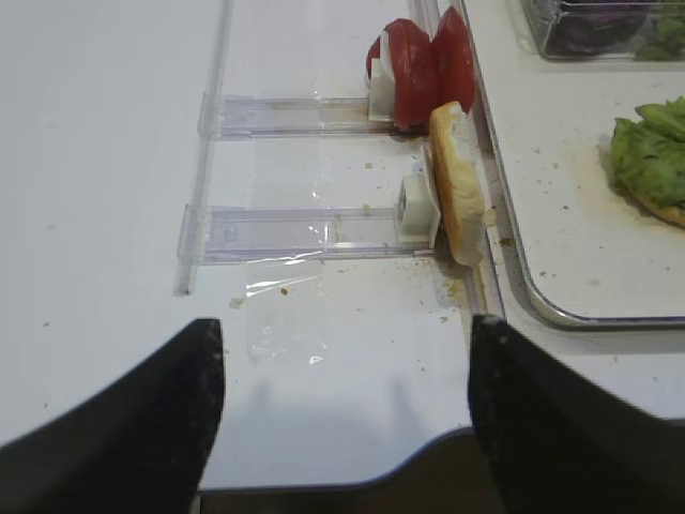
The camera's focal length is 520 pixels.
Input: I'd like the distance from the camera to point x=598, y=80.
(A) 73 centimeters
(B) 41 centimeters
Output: B
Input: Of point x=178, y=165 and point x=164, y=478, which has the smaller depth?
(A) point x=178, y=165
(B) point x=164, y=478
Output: B
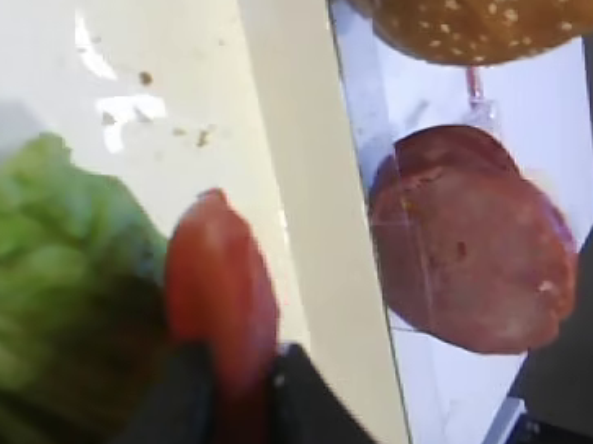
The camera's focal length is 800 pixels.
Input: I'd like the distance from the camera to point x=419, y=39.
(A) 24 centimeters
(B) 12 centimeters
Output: A
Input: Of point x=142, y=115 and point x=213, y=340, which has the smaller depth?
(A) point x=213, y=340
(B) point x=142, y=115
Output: A
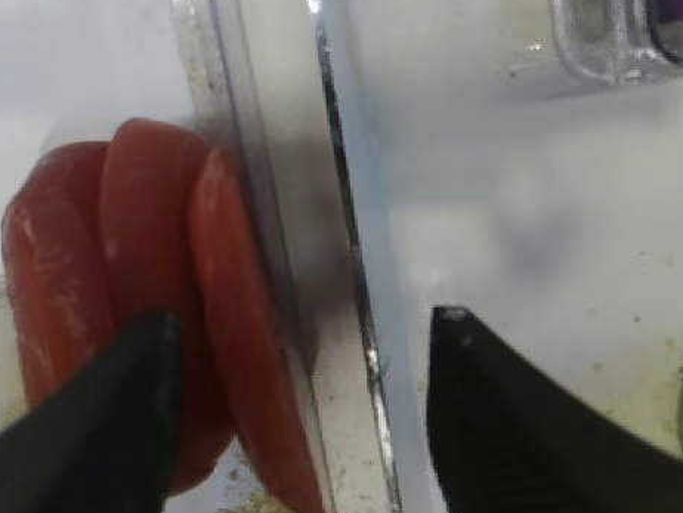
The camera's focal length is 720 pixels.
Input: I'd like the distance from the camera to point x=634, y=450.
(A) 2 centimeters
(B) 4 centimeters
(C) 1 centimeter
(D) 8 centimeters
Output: D
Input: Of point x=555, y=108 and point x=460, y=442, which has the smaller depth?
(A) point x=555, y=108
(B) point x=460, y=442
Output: B
